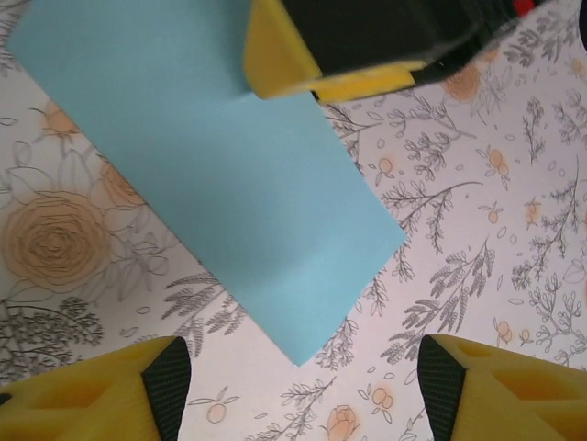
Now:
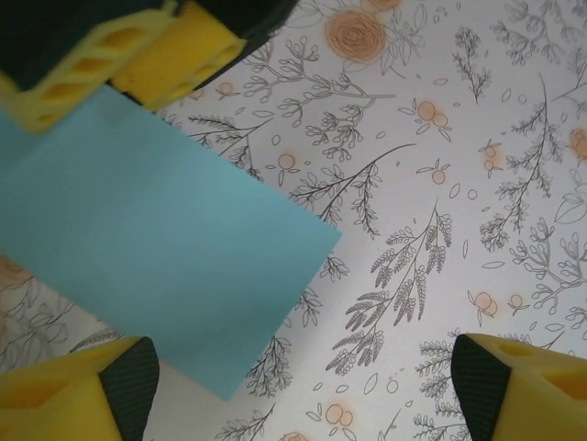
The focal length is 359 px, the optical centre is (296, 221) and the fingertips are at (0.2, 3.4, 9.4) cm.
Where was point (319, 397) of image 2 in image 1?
[370, 379]
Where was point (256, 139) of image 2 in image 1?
[365, 137]
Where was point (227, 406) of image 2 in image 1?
[296, 370]
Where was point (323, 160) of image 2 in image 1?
[413, 174]
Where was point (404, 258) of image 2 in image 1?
[455, 277]
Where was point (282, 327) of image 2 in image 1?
[354, 311]
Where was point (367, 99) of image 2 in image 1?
[455, 133]
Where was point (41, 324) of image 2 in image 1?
[144, 253]
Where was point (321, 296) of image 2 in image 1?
[389, 292]
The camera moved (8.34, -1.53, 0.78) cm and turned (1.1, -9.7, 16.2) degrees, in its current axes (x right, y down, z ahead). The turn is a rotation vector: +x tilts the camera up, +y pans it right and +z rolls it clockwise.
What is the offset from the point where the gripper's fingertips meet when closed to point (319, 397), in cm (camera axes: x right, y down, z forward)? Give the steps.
Match in image 1: (370, 379)
Lens distortion: small
Corrected for the turn = (370, 379) rotated by (-1.1, 9.7, -16.2) degrees = (483, 360)
Parallax in x = 483 − 319 = 164 px
Pixels from centre = 483 − 296 = 187 px
Depth = (focal length × move right − pixels from centre × move ahead) / parallax = (359 × 8.34 − 187 × 0.78) / 164 = (2994.06 − 145.86) / 164 = 2848.2 / 164 = 17.4 cm
Right of the camera = (x − centre x) × depth / focal length = (319 − 296) × 17.4 / 359 = 1.1 cm
Down from the camera = (y − centre y) × depth / focal length = (397 − 221) × 17.4 / 359 = 8.5 cm
Offset = (right, down, depth) − fingertips = (1.1, 8.5, 17.4) − (0.2, 3.4, 9.4) = (0.9, 5.1, 8.0) cm
Between the fingers? no
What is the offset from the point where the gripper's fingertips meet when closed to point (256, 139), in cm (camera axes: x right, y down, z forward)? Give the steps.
Match in image 1: (365, 137)
Lens distortion: small
Corrected for the turn = (365, 137) rotated by (-1.1, 9.7, -16.2) degrees = (403, 116)
Parallax in x = 403 − 256 = 147 px
Pixels from centre = 403 − 296 = 107 px
Depth = (focal length × move right − pixels from centre × move ahead) / parallax = (359 × 8.34 − 107 × 0.78) / 147 = (2994.06 − 83.46) / 147 = 2910.6 / 147 = 19.8 cm
Right of the camera = (x − centre x) × depth / focal length = (256 − 296) × 19.8 / 359 = -2.2 cm
Down from the camera = (y − centre y) × depth / focal length = (139 − 221) × 19.8 / 359 = -4.5 cm
Offset = (right, down, depth) − fingertips = (-2.2, -4.5, 19.8) − (0.2, 3.4, 9.4) = (-2.4, -7.9, 10.4) cm
Between the fingers? no
